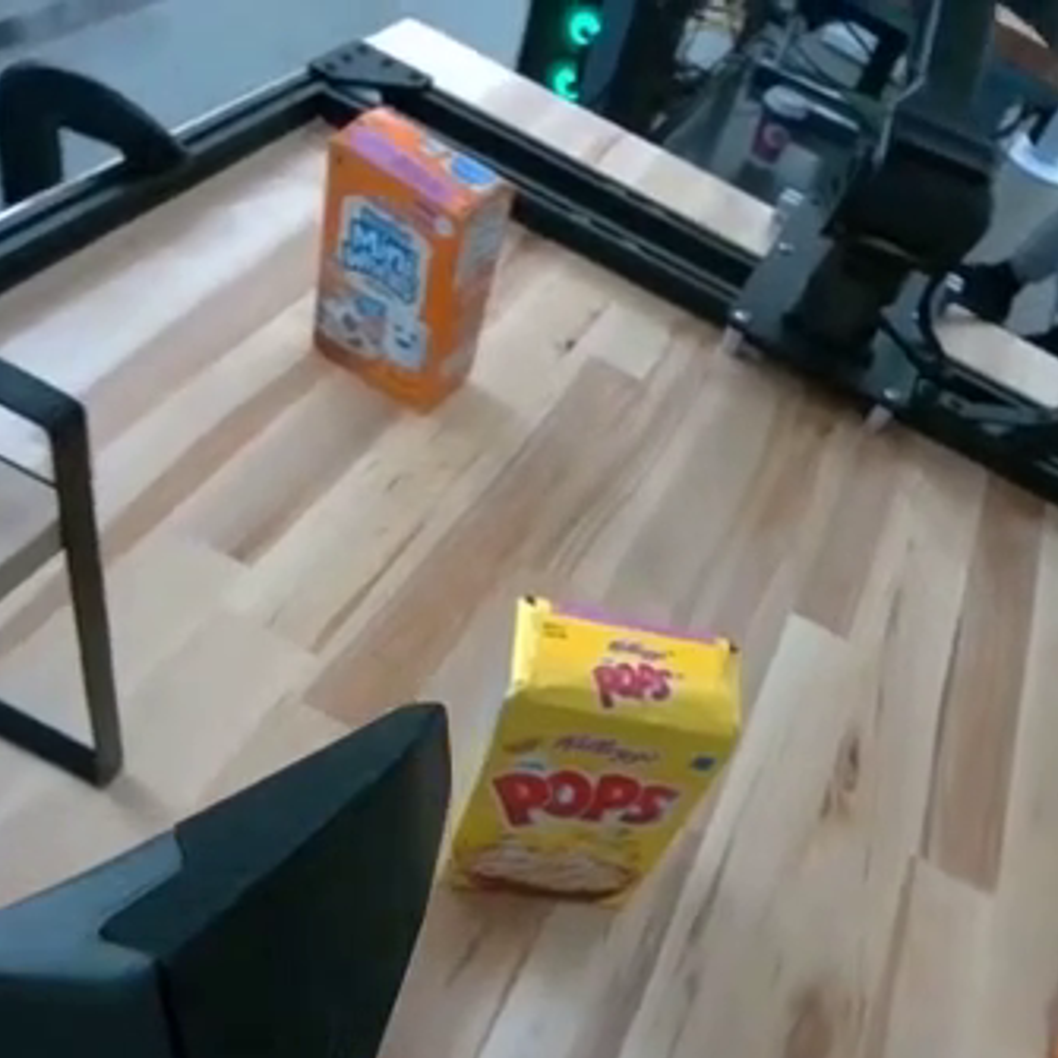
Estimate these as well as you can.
Seen in the photo, is the orange box located at column 415, row 216 positioned left or right of the yellow cereal box located at column 620, row 724? Format: JSON
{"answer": "left"}
Would the robot find the orange box located at column 415, row 216 narrow enough for its fingers, which open to 7 inches? Format: JSON
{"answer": true}
Is the 4.1 inches opening of the gripper too small for the yellow cereal box located at column 620, row 724? Format: JSON
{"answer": false}
If the gripper picked up the orange box located at column 415, row 216, would it bring it closer to the camera or farther from the camera to place it at the yellow cereal box located at column 620, row 724? Format: JSON
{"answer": "closer"}
